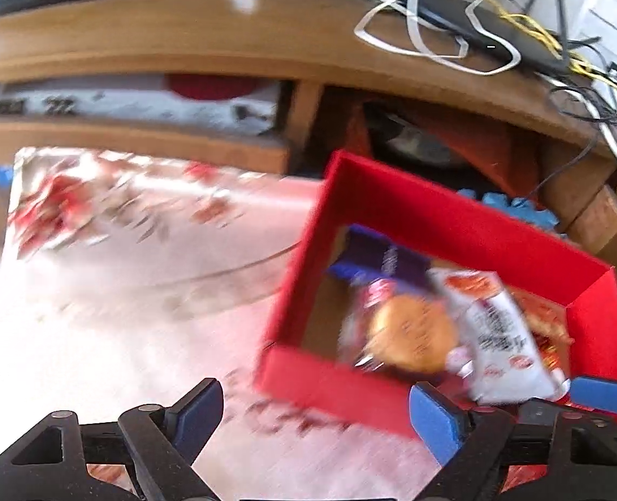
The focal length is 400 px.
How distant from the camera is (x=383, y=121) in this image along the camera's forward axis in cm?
43.6

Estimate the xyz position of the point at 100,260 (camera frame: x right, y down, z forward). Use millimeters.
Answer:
(-163, 4, 287)

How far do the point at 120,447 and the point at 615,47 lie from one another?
89.5 centimetres

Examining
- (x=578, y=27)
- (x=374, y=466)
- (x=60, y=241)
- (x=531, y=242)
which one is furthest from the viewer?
(x=578, y=27)

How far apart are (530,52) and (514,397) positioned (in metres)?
0.424

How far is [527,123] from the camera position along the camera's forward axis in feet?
1.116

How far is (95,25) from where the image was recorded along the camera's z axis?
0.977 feet

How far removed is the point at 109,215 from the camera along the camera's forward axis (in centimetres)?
31.8

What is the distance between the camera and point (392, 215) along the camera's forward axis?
1.129 ft

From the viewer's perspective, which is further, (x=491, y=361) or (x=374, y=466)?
(x=491, y=361)

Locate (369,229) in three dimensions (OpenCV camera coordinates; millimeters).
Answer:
(54, -19, 357)

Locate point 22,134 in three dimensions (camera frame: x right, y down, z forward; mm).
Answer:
(-279, -123, 313)

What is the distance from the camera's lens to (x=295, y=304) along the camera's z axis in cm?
25.3

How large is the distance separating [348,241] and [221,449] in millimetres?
187

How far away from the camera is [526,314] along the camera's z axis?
0.974 feet

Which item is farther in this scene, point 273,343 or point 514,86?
point 514,86

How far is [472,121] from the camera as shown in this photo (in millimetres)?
446

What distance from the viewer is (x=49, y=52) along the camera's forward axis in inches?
10.10

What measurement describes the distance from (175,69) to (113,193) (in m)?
0.128

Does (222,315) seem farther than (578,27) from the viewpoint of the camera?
No

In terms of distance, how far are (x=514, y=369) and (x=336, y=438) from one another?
136 mm

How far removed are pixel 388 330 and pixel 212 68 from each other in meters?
0.227

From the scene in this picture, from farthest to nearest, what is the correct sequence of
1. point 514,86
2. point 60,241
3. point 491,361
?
point 514,86 > point 60,241 > point 491,361
